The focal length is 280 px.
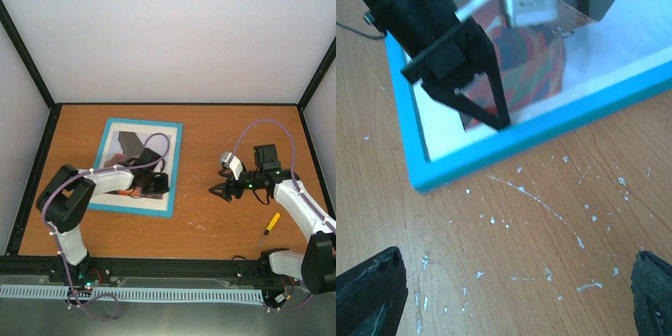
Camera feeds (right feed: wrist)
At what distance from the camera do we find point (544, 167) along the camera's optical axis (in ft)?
0.878

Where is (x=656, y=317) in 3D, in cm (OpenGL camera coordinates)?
(4.6, -4.5, -8.1)

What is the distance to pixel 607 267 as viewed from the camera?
215 millimetres

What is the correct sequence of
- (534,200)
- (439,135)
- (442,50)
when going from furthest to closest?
1. (439,135)
2. (534,200)
3. (442,50)

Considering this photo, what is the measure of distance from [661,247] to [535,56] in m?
0.247

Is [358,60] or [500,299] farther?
[358,60]

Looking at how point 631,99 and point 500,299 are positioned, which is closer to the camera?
point 500,299

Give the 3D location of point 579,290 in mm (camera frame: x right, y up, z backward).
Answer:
(59, -96, -212)

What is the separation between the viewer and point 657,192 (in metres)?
0.232

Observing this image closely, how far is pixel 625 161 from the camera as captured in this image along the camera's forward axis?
9.87 inches

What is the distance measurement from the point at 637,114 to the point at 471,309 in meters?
0.239

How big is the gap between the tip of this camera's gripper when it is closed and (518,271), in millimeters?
145

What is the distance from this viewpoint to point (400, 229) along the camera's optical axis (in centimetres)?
27.3

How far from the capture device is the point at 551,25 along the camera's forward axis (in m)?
0.346

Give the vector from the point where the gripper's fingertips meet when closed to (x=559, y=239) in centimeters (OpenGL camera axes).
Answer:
(4.2, -2.9, -13.8)

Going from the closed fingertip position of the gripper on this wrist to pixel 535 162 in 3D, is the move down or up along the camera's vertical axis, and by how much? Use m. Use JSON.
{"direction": "up", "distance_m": 0.037}

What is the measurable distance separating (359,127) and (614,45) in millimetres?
328

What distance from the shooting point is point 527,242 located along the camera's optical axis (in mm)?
239

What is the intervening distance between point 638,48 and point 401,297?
1.098 ft

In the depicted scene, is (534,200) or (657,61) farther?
(657,61)

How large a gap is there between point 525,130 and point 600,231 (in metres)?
0.118

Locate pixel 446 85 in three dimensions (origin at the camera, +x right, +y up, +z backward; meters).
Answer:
(-0.045, 0.065, -0.217)

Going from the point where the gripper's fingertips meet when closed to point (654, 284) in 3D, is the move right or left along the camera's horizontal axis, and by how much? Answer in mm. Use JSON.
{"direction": "right", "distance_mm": 41}

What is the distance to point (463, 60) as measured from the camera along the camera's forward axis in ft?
0.652

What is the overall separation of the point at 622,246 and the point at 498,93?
16.5 centimetres

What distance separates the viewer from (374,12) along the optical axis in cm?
19.8

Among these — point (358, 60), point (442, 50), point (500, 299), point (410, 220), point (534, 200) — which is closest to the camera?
point (442, 50)
